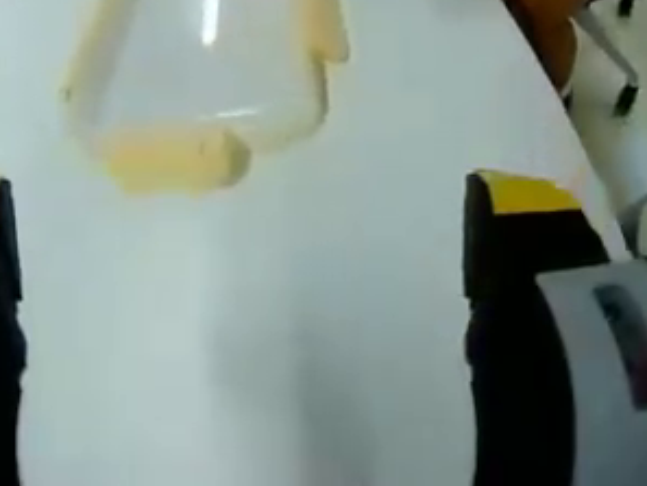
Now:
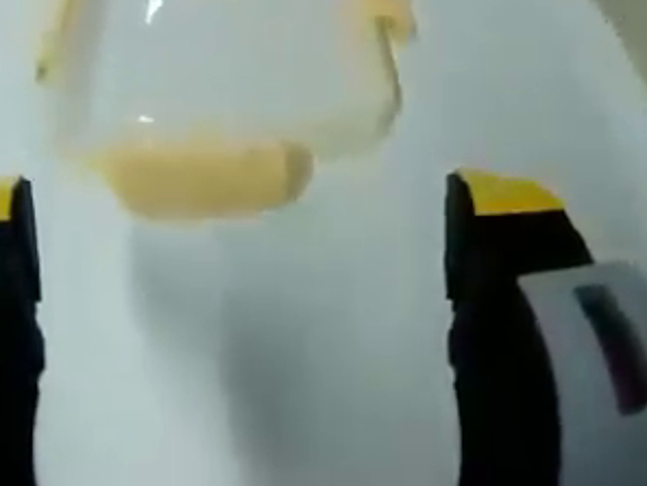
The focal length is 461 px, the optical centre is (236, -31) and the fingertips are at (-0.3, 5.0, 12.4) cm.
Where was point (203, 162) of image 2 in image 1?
[170, 155]
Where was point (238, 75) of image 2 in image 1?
[209, 94]
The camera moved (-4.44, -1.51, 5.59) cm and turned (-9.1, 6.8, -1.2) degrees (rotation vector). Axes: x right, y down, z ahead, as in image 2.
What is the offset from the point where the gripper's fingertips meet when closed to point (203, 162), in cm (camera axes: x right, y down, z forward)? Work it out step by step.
Same point in image 1: (170, 155)
Lens distortion: noticeable, but triangulation still works here
Corrected for the turn = (170, 155) rotated by (9.1, -6.8, 1.2) degrees = (114, 76)
Parallax in x = 114 − 203 = -89 px
Pixels from centre = 114 − 236 = -122 px
Depth = (focal length × move right − pixels from centre × move ahead) / parallax = (461 × (-4.44) − (-122) × 5.59) / (-89) = (-2046.84 − (-681.98)) / (-89) = -1364.86 / (-89) = 15.3 cm
Right of the camera ≈ -1.2 cm
Down from the camera ≈ 6.9 cm
Offset = (right, down, depth) − fingertips = (-1.2, 6.9, 15.3) − (-0.3, 5.0, 12.4) = (-0.9, 1.9, 2.9) cm
Between the fingers? no
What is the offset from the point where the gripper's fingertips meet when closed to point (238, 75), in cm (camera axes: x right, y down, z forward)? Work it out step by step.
Same point in image 1: (209, 94)
Lens distortion: small
Corrected for the turn = (209, 94) rotated by (9.1, -6.8, 1.2) degrees = (153, 18)
Parallax in x = 153 − 238 = -85 px
Pixels from centre = 153 − 236 = -83 px
Depth = (focal length × move right − pixels from centre × move ahead) / parallax = (461 × (-4.44) − (-83) × 5.59) / (-85) = (-2046.84 − (-463.97)) / (-85) = -1582.87 / (-85) = 18.6 cm
Right of the camera = (x − centre x) × depth / focal length = (238 − 236) × 18.6 / 461 = 0.1 cm
Down from the camera = (y − centre y) × depth / focal length = (75 − (-31)) × 18.6 / 461 = 4.3 cm
Offset = (right, down, depth) − fingertips = (0.1, 4.3, 18.6) − (-0.3, 5.0, 12.4) = (0.4, -0.7, 6.2) cm
Between the fingers? no
